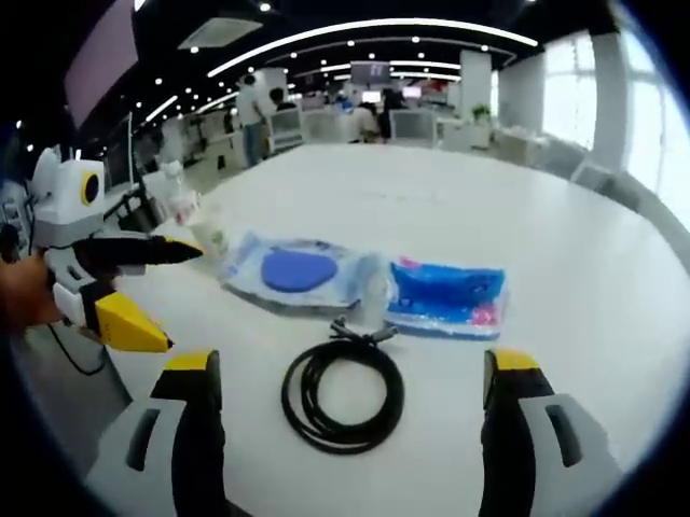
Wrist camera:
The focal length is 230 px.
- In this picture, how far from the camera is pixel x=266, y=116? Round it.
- 244 centimetres
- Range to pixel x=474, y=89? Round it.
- 358 centimetres
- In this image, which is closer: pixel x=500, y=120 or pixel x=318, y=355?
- pixel x=318, y=355
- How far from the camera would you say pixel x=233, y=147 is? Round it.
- 381 centimetres
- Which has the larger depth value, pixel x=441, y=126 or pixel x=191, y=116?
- pixel x=191, y=116
